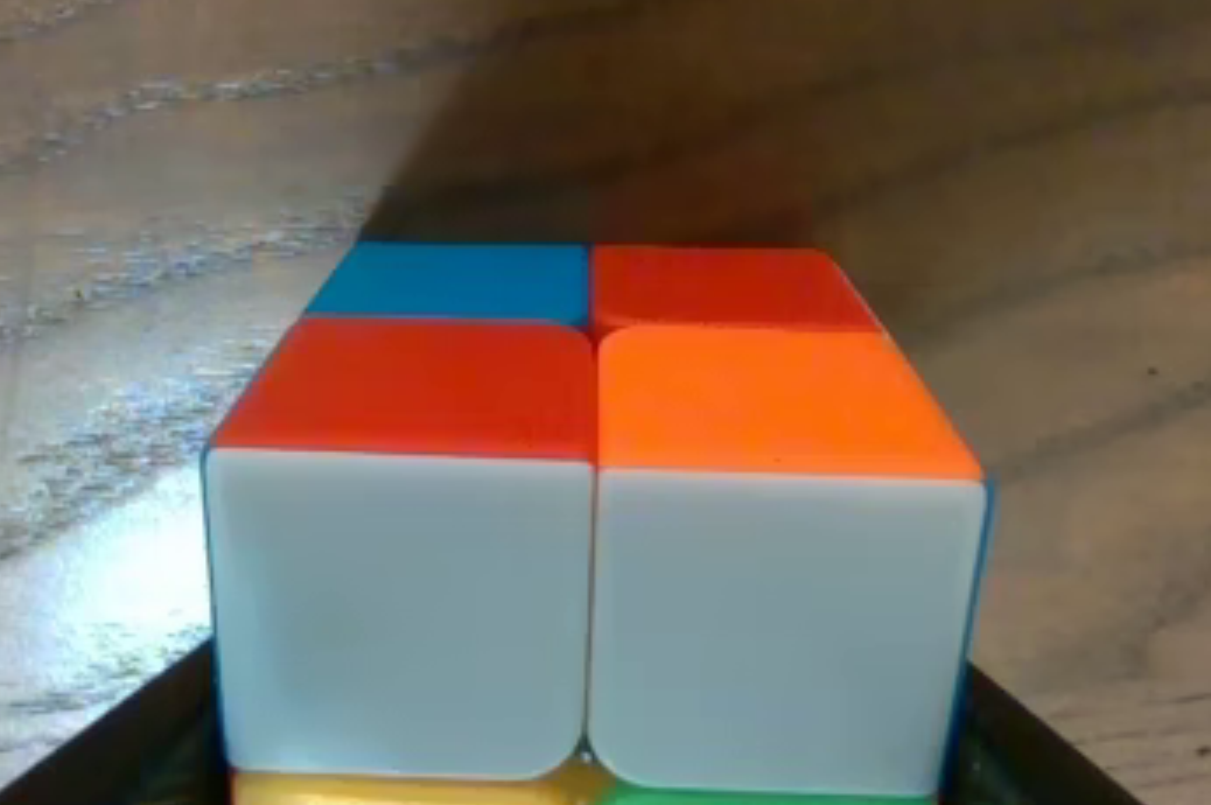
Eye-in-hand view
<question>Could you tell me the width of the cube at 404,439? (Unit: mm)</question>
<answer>25</answer>
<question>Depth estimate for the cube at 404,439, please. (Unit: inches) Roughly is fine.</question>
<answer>3</answer>
